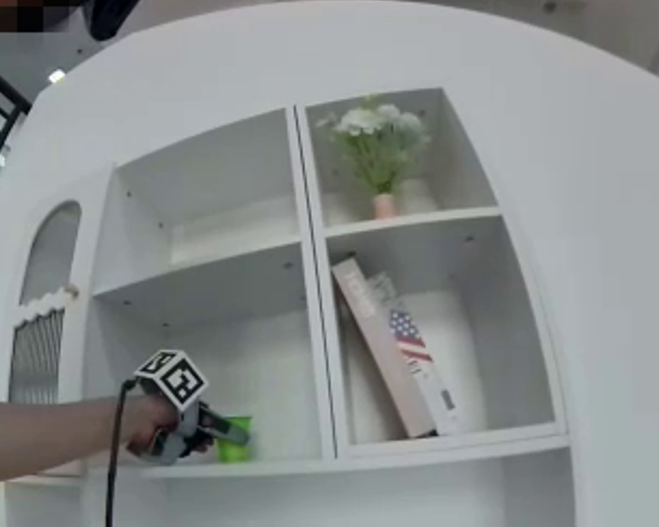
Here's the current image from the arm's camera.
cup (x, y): (234, 441)
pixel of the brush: not in view
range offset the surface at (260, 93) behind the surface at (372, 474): 55 cm
